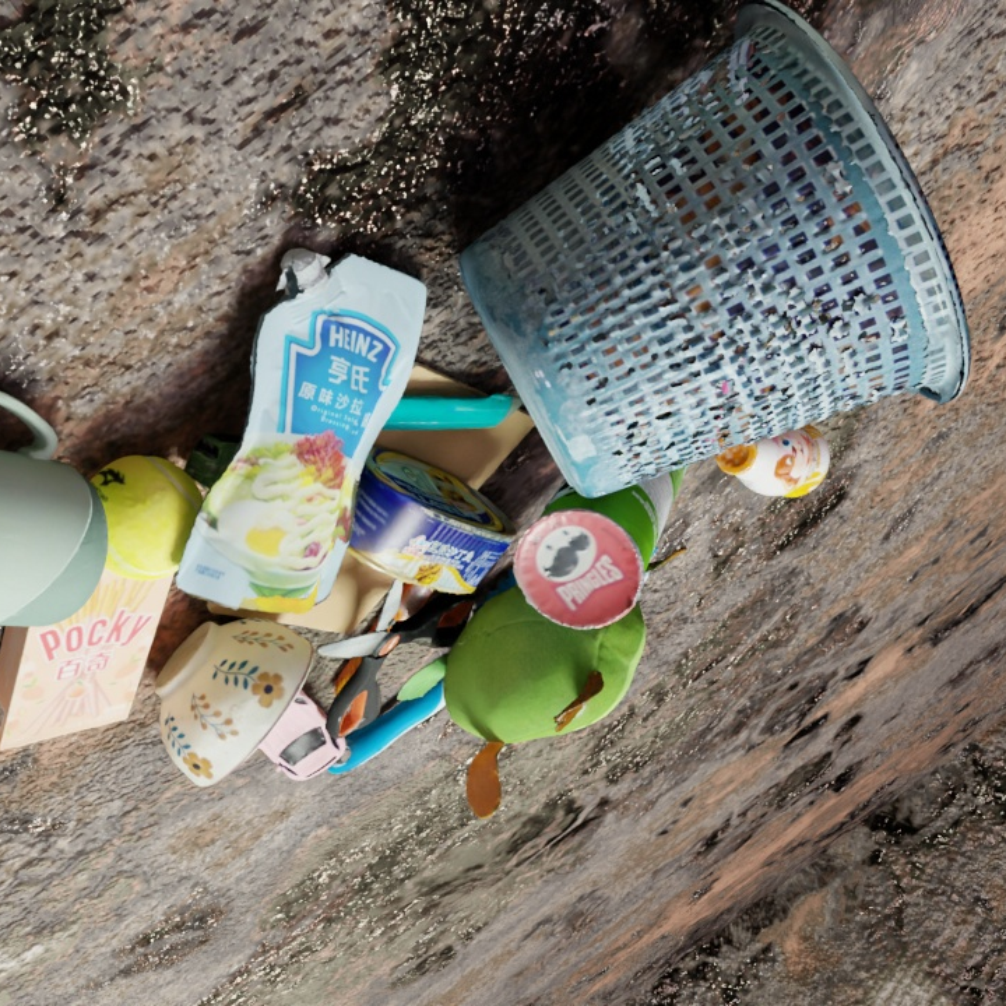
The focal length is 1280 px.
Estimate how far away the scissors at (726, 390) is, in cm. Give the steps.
Edge pixels: (711, 335), (736, 445)
Physical span across the view ≈ 7.9 cm
Span in pixels = sqrt((736 - 711)^2 + (445 - 335)^2) = 113 px
Depth = focal length * physical span / span in pixels = 1280 * 7.9 / 113 = 89.5 cm
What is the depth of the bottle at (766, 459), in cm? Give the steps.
Edge pixels: (722, 471), (829, 442)
Physical span across the view ≈ 8.8 cm
Span in pixels = sqrt((829 - 722)^2 + (471 - 442)^2) = 111 px
Depth = focal length * physical span / span in pixels = 1280 * 8.8 / 111 = 101.5 cm
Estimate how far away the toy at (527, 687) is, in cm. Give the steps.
Edge pixels: (465, 782), (645, 625)
Physical span across the view ≈ 16.1 cm
Span in pixels = sqrt((645 - 465)^2 + (782 - 625)^2) = 239 px
Depth = focal length * physical span / span in pixels = 1280 * 16.1 / 239 = 86.2 cm
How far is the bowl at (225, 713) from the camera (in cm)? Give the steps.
Edge pixels: (288, 628), (180, 770)
Physical span across the view ≈ 11.2 cm
Span in pixels = sqrt((288 - 180)^2 + (770 - 628)^2) = 178 px
Depth = focal length * physical span / span in pixels = 1280 * 11.2 / 178 = 80.5 cm
